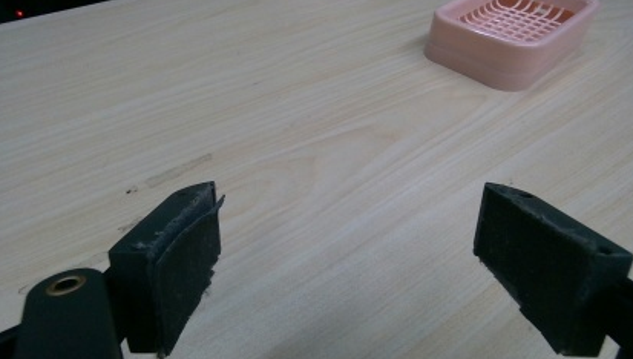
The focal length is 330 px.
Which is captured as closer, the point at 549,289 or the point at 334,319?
the point at 549,289

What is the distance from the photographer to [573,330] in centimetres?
6.7

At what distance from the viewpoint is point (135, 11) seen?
1.125 ft

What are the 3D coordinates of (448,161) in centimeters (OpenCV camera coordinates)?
(7.8, -1.0, 19.6)

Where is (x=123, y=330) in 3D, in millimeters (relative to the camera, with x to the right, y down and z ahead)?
(-38, 30, 66)

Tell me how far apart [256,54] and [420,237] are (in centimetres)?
20.4

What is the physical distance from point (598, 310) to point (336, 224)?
11.4cm

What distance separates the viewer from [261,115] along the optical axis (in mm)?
228

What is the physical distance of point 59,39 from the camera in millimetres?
308

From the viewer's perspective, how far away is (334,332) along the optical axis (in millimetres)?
137

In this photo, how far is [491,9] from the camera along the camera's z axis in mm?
291

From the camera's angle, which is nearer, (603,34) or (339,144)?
(339,144)

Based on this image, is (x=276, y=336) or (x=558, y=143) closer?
(x=276, y=336)

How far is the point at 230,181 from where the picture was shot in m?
0.191

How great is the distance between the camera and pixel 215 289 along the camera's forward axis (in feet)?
0.491

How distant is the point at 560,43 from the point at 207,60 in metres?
0.269

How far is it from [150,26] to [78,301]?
1.101ft
